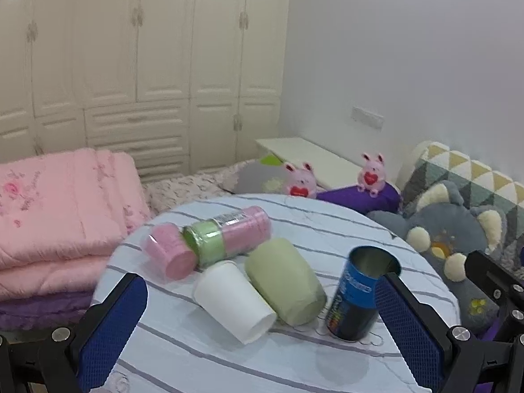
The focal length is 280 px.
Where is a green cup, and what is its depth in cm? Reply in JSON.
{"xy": [287, 288], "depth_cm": 31.4}
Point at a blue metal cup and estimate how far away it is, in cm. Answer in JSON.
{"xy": [362, 295], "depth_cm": 26.6}
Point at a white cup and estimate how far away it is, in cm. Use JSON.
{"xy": [236, 306], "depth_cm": 28.6}
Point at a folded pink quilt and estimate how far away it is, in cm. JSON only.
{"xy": [27, 224], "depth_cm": 66.4}
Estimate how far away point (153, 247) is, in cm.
37.1
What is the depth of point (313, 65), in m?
1.802
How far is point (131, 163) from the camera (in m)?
1.390
